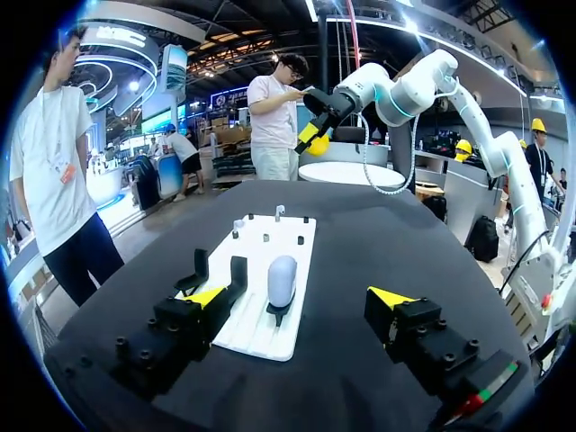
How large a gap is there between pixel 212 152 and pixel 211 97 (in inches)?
141.34

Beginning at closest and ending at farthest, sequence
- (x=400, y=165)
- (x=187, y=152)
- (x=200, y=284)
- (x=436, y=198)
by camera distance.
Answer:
(x=200, y=284), (x=400, y=165), (x=436, y=198), (x=187, y=152)

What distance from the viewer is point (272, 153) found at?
112.9 cm

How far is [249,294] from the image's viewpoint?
20.8cm

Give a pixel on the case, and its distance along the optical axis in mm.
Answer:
[281, 281], 165 mm

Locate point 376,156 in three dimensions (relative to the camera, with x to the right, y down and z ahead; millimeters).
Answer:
(636, -510, 1352)

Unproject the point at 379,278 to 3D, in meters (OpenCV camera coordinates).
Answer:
(0.114, 0.080, 0.235)

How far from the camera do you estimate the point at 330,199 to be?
53.8 centimetres

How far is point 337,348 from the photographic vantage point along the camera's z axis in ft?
0.478

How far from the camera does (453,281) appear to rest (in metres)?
0.205

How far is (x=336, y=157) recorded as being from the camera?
1.371m

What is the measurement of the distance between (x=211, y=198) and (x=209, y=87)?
491.9cm

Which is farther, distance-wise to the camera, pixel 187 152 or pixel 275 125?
pixel 187 152

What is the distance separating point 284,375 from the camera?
122 millimetres

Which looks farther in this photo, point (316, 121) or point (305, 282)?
point (316, 121)

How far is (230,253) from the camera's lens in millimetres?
286

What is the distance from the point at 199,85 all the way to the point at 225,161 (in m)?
4.497

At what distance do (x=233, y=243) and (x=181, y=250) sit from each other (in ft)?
0.341
